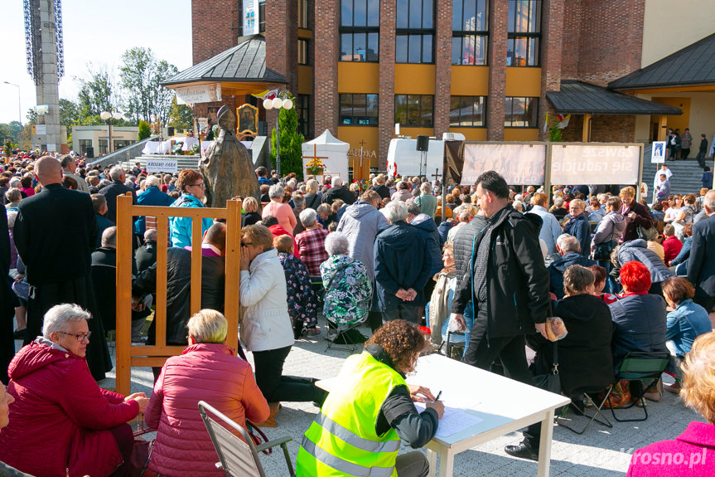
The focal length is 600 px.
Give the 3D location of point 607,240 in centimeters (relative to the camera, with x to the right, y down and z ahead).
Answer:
(393, 3, 942)

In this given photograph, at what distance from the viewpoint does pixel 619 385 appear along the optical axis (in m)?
5.55

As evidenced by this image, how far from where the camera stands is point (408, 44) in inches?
1291

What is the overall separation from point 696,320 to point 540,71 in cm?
2934

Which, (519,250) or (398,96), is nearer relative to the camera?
(519,250)

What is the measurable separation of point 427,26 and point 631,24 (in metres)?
10.9

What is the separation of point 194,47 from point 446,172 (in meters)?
30.7

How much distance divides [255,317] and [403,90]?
2923 cm

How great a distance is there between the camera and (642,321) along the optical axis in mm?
5336

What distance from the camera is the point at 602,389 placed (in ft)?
16.9

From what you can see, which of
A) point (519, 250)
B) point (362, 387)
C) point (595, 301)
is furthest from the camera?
point (595, 301)

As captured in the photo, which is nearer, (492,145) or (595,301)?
(595,301)

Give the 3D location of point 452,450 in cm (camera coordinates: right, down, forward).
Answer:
(49, 109, 308)

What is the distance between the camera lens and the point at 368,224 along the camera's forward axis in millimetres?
7840

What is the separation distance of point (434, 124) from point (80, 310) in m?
30.0

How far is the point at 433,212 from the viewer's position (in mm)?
11438

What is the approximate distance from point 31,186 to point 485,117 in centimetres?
2640

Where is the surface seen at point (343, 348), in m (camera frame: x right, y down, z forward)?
(-0.17, 1.33, 7.23)

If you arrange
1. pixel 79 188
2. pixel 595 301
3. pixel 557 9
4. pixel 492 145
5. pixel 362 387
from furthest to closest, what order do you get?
pixel 557 9
pixel 492 145
pixel 79 188
pixel 595 301
pixel 362 387

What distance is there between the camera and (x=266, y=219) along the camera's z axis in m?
7.23

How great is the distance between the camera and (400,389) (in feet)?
9.71

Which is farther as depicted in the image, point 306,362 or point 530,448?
point 306,362

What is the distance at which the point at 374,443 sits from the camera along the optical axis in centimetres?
295
